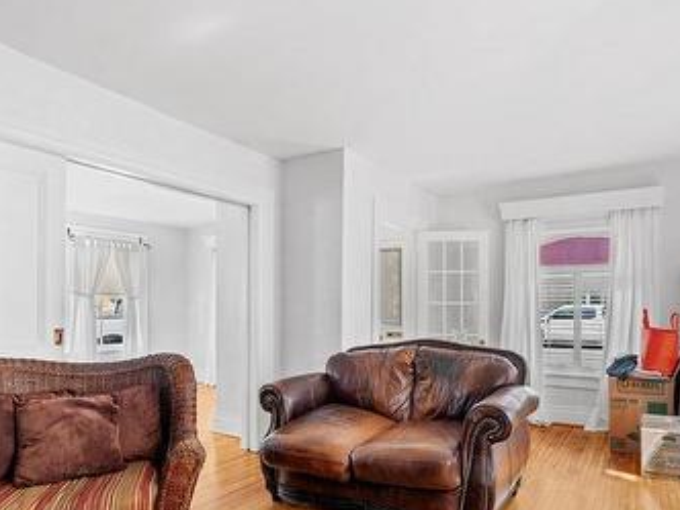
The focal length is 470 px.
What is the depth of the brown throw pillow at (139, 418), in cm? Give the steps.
Endpoints: (137, 384), (142, 459)
Real size ≈ 34.5 cm
Size in pixels = sqrt((142 - 137)^2 + (459 - 384)^2) = 75 px
Distance from the camera = focal length * real size / size in pixels = 470 * 34.5 / 75 = 216.2 cm
